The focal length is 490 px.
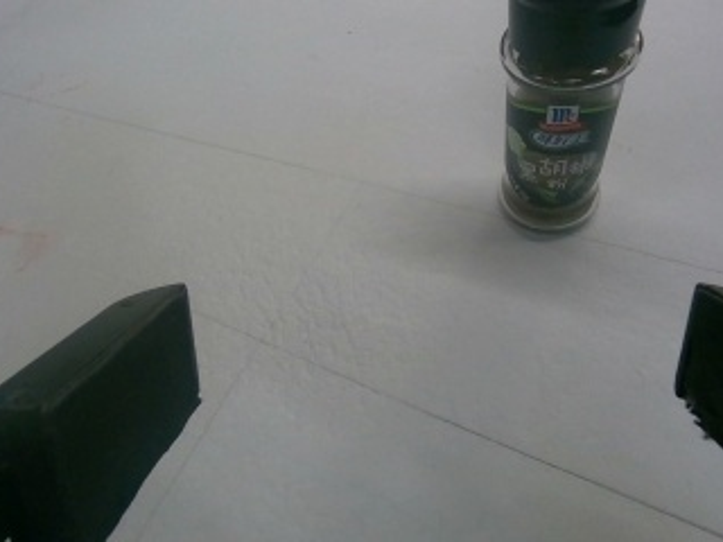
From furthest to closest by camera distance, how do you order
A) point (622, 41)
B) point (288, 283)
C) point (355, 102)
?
1. point (355, 102)
2. point (288, 283)
3. point (622, 41)

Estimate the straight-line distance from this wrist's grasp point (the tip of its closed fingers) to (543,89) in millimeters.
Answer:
81

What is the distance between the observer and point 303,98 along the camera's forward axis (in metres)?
0.292

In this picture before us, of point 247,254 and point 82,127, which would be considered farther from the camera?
point 82,127

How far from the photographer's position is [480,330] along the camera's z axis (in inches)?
7.41

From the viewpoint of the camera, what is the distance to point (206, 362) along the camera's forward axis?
0.684 ft

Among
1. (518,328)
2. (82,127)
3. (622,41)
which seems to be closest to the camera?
(622,41)

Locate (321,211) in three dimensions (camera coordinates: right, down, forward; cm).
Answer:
(-1.9, -2.9, 24.0)

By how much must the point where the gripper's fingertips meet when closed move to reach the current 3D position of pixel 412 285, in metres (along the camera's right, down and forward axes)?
(0.006, 0.000, 0.095)

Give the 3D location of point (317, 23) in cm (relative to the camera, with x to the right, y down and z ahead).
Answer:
(-3.0, -16.8, 33.4)

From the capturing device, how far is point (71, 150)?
31.3cm

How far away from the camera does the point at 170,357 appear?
0.083 meters

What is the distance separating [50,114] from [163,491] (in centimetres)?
28.0

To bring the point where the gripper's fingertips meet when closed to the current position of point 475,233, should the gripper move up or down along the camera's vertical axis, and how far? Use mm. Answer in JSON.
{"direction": "up", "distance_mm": 23}

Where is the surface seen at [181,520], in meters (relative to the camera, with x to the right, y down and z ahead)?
(-0.063, 0.088, 0.176)

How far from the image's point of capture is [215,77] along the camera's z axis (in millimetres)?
323

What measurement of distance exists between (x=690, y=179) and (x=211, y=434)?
224mm

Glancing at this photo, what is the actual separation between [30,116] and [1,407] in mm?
362

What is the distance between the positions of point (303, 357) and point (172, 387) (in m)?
0.117

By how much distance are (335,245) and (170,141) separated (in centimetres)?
13.9

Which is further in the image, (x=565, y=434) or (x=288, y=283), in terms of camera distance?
(x=288, y=283)

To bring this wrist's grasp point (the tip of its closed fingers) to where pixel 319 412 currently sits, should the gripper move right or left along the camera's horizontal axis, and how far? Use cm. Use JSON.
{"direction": "left", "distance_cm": 3.1}

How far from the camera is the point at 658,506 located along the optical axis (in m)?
0.145

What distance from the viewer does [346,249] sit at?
224mm

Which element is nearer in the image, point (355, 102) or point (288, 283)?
point (288, 283)

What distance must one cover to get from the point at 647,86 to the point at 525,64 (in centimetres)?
13.4

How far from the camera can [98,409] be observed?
66mm
